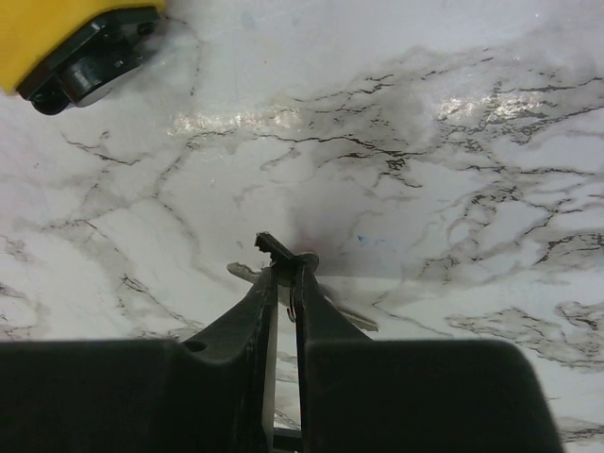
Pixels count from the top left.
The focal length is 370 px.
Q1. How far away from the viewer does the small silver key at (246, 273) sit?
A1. 16.3 cm

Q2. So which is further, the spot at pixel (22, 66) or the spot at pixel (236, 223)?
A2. the spot at pixel (236, 223)

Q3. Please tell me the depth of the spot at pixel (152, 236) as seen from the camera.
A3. 16.0 cm

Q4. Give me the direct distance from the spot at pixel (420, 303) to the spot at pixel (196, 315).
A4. 10.9 cm

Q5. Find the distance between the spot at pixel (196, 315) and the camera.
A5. 18.7 cm

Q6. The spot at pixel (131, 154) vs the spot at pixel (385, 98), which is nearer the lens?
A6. the spot at pixel (385, 98)

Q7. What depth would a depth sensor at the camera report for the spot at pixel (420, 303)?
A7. 15.5 cm

